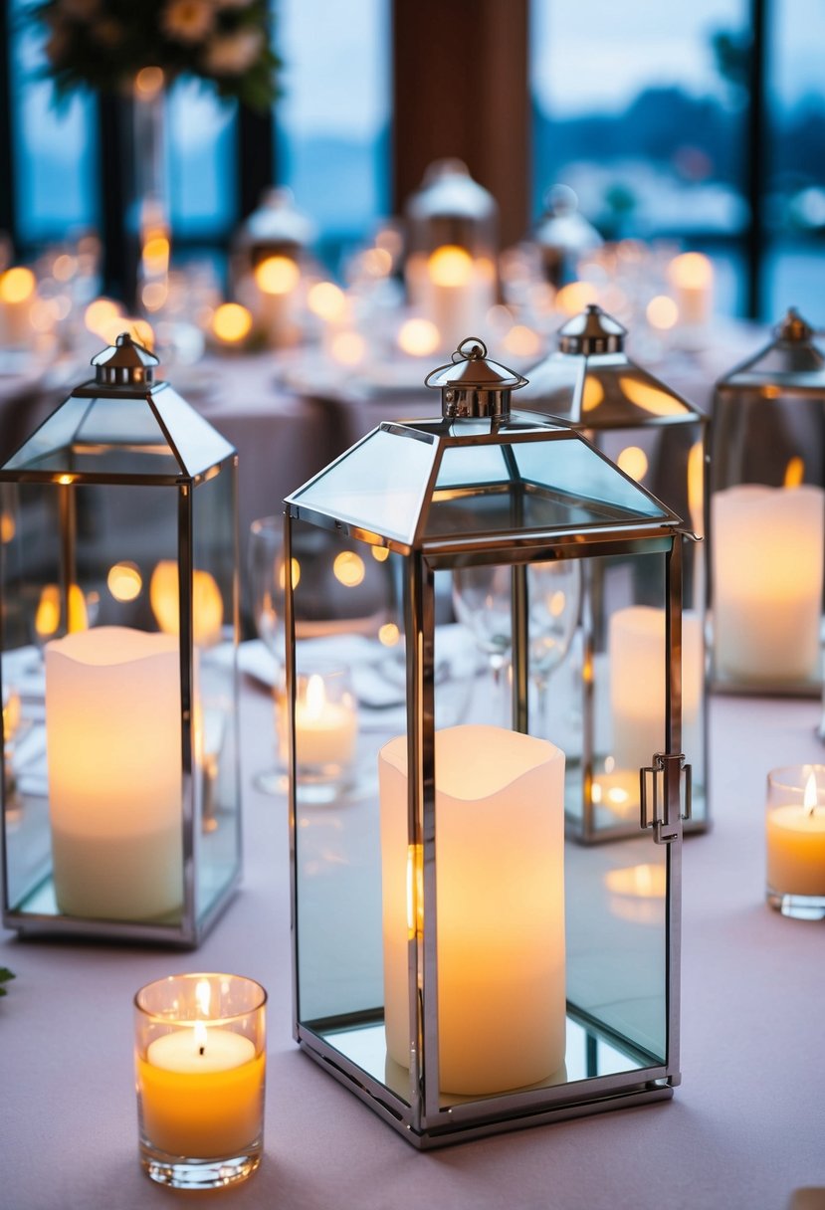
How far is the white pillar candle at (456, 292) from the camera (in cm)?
387.9
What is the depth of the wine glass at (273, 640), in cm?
184.2
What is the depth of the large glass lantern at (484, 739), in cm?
142.4
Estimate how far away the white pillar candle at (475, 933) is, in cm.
142.2
